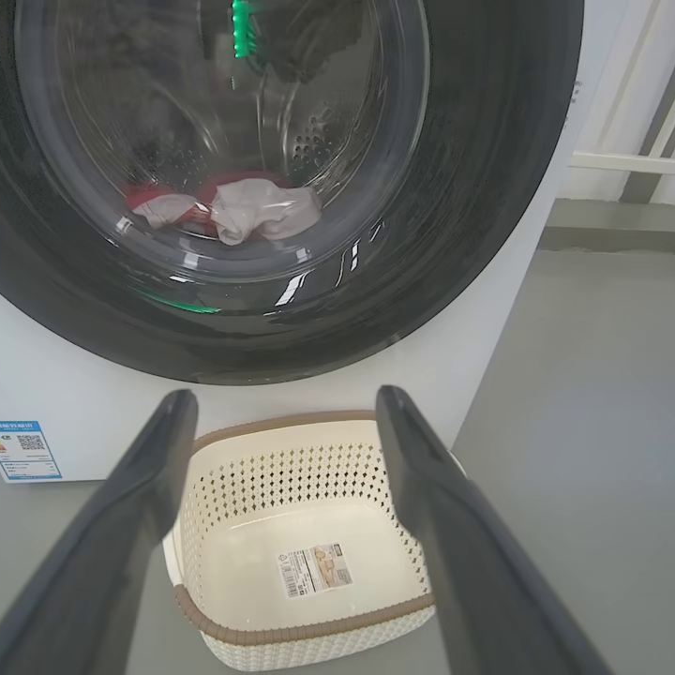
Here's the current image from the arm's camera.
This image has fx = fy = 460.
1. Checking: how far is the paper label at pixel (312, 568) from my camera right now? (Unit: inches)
Roughly 21.9 inches from the viewpoint.
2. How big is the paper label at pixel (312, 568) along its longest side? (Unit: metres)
I'd guess 0.083 metres.
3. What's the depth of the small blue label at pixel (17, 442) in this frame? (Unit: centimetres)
Estimated at 55.1 centimetres.
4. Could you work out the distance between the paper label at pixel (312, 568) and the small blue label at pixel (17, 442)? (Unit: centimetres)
Roughly 38.9 centimetres.
